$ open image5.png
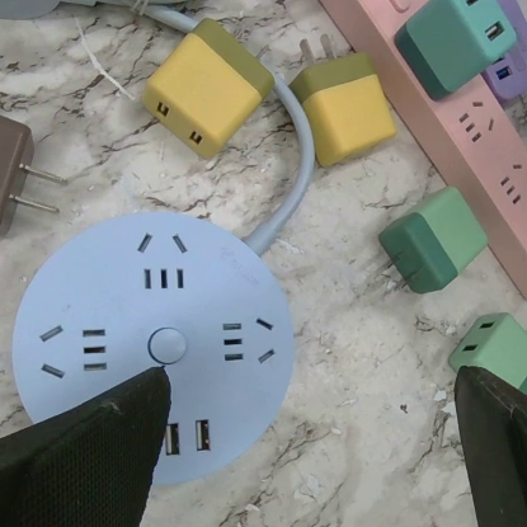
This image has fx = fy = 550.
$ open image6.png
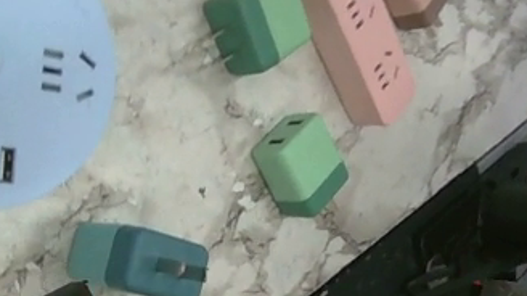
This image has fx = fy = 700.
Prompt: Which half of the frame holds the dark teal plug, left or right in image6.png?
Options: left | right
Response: left

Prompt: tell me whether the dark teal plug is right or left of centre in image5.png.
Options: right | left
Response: right

